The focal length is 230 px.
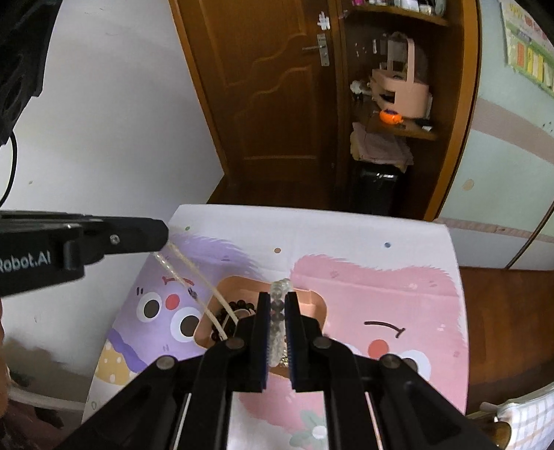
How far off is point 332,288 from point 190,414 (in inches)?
13.39

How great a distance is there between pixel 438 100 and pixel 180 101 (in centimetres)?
127.8

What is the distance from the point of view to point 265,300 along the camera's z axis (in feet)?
0.355

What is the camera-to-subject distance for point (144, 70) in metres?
0.775

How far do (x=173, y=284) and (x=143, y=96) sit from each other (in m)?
0.972

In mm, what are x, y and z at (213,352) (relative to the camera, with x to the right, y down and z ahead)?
(-23, 45, 69)

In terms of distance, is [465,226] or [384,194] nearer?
[465,226]

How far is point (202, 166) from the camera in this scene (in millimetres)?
1423

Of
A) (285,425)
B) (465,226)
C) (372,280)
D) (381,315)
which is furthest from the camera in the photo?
(465,226)

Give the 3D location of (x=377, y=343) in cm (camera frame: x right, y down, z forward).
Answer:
(15.2, 17.5, 27.9)

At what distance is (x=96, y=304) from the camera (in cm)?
67.1

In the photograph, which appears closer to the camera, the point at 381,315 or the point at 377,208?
the point at 381,315

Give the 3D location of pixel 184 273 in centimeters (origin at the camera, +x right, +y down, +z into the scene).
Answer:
(-18.5, 9.4, 41.8)

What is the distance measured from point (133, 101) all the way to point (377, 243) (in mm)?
1124

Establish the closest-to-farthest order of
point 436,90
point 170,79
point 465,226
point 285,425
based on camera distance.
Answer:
1. point 285,425
2. point 436,90
3. point 465,226
4. point 170,79

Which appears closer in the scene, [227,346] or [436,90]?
[227,346]

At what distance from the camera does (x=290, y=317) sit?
0.095 meters

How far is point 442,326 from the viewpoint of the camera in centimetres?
26.8

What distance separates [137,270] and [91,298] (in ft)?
0.979

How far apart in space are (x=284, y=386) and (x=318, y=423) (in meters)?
0.076

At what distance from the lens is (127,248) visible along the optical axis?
9.2cm

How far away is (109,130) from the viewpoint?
0.693m

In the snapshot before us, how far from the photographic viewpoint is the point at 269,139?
1.437m
